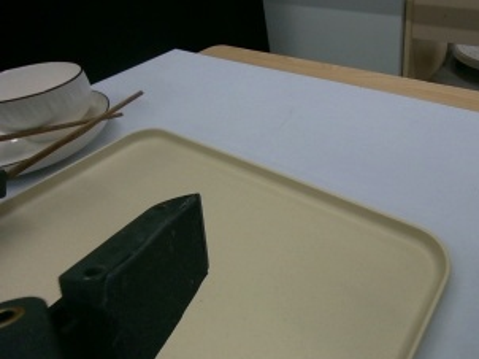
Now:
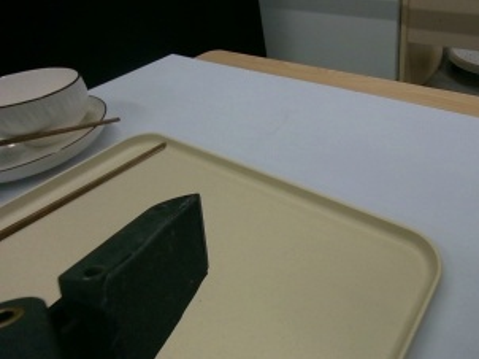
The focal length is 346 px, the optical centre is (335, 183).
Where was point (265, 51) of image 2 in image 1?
[268, 46]
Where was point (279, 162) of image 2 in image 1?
[284, 159]
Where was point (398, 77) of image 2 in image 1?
[402, 72]
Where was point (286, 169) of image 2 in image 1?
[290, 165]
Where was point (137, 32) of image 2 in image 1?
[140, 27]
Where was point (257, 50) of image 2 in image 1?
[261, 45]
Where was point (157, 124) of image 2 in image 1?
[160, 120]
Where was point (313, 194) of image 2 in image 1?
[318, 191]
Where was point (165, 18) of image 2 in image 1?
[168, 13]
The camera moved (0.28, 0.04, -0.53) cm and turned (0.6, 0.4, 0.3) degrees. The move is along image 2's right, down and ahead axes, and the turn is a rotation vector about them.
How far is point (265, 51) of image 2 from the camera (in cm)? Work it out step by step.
Same point in image 1: (268, 46)
Lens distortion: small
With the camera's turn undone = (268, 46) rotated by (-0.6, -0.4, -0.3) degrees = (265, 50)
Parallax in y = 50 - 51 = -1 px, too small to triangulate
Depth ≈ 171.6 cm
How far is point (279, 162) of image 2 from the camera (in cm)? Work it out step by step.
Same point in image 1: (284, 159)
Lens distortion: small
With the camera's turn undone = (284, 159) rotated by (-0.6, -0.4, -0.3) degrees = (281, 163)
Parallax in x = 281 - 279 = 2 px, too small to triangulate
Depth ≈ 36.3 cm
